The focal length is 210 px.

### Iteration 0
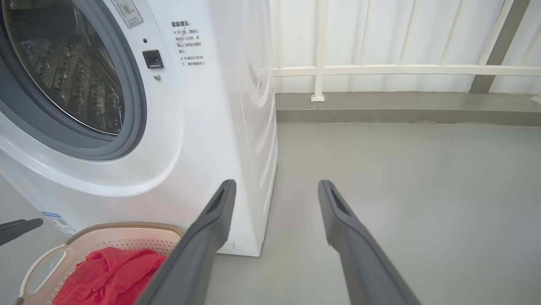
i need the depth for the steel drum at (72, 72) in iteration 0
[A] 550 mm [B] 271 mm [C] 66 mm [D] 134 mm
A
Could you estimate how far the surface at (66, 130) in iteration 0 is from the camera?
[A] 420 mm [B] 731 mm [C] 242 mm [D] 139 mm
A

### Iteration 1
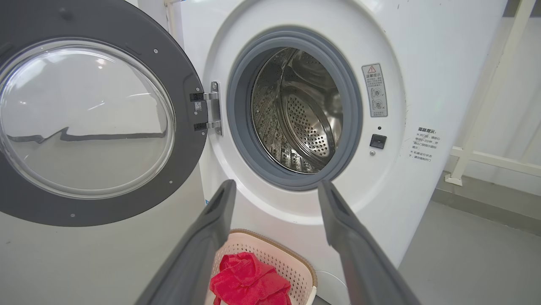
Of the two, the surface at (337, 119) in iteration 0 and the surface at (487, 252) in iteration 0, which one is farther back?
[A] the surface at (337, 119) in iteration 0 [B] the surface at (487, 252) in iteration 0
A
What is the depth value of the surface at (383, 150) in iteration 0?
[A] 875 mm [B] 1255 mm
A

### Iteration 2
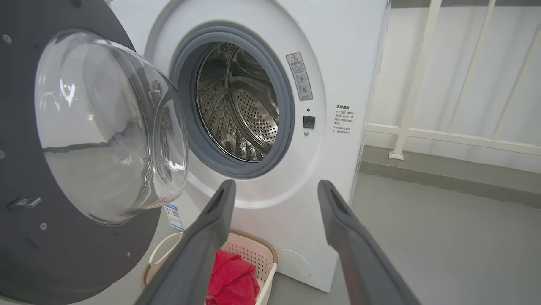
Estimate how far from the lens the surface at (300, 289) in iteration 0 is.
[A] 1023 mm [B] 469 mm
B

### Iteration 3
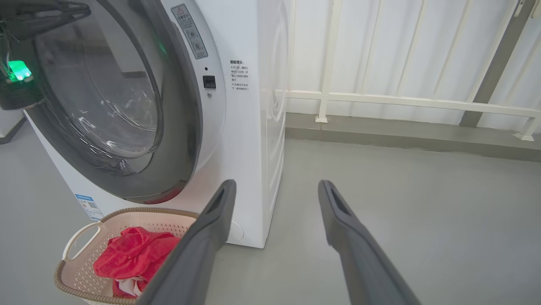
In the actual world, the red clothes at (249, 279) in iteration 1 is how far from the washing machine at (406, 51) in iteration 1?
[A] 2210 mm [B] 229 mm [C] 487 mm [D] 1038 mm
C
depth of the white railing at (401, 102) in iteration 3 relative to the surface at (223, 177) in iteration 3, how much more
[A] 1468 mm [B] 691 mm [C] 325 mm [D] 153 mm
B
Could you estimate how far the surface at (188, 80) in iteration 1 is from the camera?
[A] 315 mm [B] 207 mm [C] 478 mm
C
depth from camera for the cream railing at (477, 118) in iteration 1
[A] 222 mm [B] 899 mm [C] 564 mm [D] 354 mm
B
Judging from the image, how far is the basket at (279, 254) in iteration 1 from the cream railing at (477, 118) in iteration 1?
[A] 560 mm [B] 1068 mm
B
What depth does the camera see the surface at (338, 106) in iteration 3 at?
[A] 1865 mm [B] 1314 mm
B
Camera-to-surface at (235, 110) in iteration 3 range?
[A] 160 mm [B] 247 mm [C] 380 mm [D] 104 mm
C
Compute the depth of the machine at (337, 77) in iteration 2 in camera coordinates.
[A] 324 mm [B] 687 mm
A
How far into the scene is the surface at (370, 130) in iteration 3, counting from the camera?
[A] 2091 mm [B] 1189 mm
B
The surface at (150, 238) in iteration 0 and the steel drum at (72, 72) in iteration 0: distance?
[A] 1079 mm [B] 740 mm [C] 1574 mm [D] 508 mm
D
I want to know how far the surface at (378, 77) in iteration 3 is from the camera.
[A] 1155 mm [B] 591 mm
A
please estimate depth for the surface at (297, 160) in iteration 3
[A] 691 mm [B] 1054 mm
B
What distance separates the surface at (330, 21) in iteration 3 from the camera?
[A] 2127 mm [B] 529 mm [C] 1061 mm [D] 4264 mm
C
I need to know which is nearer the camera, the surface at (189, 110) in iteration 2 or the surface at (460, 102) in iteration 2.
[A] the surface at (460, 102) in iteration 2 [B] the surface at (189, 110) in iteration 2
B
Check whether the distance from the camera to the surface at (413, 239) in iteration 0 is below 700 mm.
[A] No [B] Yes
B
